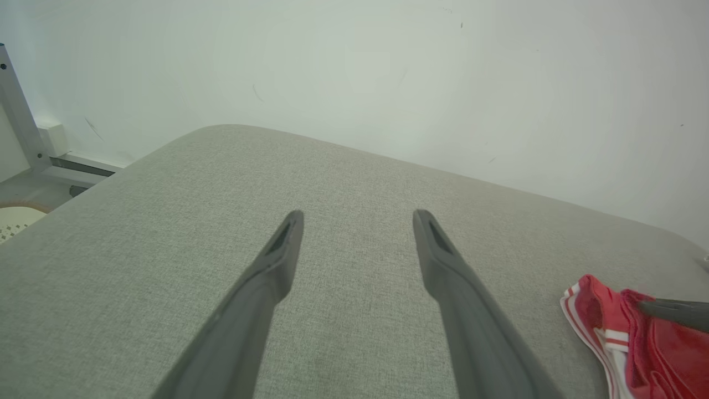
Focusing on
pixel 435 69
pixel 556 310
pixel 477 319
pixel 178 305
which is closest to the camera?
pixel 477 319

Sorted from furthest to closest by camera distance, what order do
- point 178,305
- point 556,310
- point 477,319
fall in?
1. point 556,310
2. point 178,305
3. point 477,319

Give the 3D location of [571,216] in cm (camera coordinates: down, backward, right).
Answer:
(0.9, -44.7, 37.0)

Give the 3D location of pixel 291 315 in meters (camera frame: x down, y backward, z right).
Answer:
(0.081, -0.210, -0.049)

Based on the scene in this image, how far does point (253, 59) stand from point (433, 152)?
45.6 cm

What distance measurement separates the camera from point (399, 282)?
0.250 meters

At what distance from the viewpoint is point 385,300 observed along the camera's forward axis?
0.235m

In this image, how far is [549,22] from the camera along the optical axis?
496 mm

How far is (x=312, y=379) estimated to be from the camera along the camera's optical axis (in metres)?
0.182

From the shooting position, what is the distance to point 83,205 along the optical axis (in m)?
0.267

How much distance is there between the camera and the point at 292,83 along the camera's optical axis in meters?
0.590

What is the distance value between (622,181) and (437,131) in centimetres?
50.1

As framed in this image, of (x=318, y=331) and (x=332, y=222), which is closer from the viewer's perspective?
(x=318, y=331)

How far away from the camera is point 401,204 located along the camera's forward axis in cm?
34.9

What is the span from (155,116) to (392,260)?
2.339 feet

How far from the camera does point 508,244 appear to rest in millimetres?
329

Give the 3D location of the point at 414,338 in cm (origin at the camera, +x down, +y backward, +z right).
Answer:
(10.3, -21.6, 4.8)

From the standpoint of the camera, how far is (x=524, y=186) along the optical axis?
68.4 cm

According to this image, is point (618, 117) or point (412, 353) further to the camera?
point (618, 117)

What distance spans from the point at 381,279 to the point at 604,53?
0.666m

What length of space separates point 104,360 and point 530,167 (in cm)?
80.0

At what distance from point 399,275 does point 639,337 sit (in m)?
0.203

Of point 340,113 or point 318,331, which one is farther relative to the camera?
point 340,113
